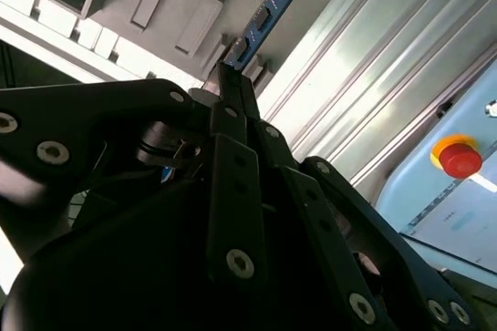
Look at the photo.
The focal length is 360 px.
how wide the red button @ 459,159 is?
=> About 2.8 cm.
Could you estimate how far the red button @ 459,159 is from the camera?
=> 29.5 cm.
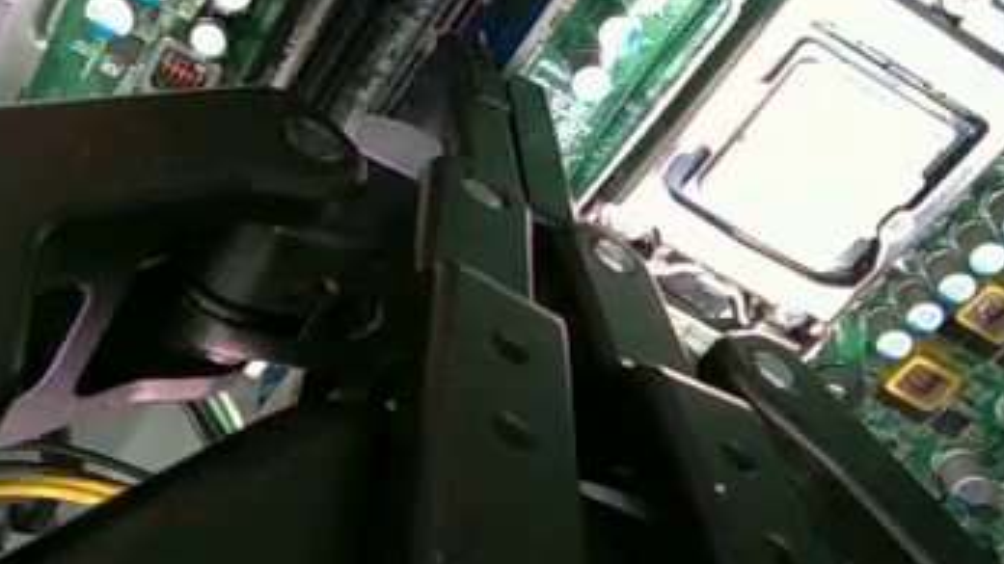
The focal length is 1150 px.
how wide the processor socket @ 843,117 is?
=> About 5.6 cm.
Could you estimate how far the processor socket @ 843,117 is from the camera?
=> 18.2 cm.
